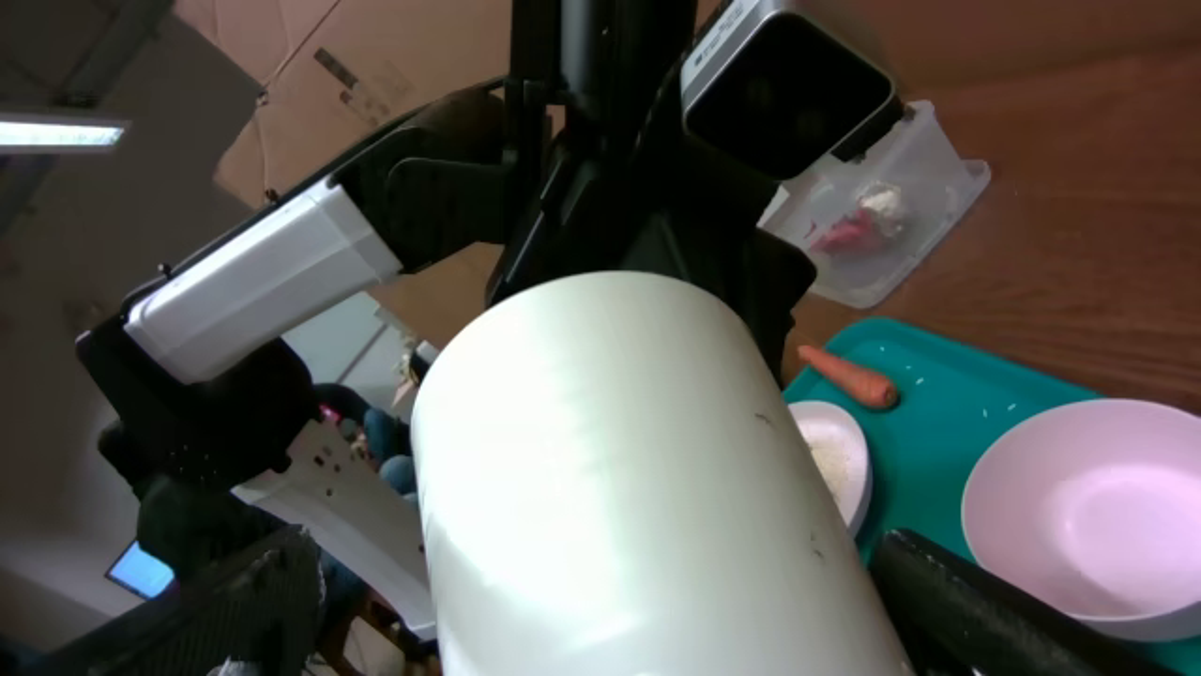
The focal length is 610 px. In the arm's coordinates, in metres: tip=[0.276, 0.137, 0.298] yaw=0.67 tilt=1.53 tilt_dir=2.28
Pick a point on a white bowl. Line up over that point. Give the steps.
White bowl: at (1081, 494)
Where the gripper would land: (593, 558)
Gap right in the picture ≈ 0.081 m
Gap up in the picture ≈ 0.185 m
Picture right, in the arm's axes = (cos(yaw), sin(yaw)) = (cos(0.67), sin(0.67)) = (0.784, 0.621)
Picture up, in the arm's axes = (-sin(yaw), cos(yaw)) = (-0.621, 0.784)
Move = gap right × picture right + gap up × picture up = 0.081 × (0.784, 0.621) + 0.185 × (-0.621, 0.784) = (-0.051, 0.195) m
Target = tip + move = (0.276, 0.137) + (-0.051, 0.195) = (0.225, 0.332) m
Distance to move = √((-0.051)² + 0.195²) = 0.202 m
Lined up already (within 0.02 m)? 0.202 ≥ 0.02, so no
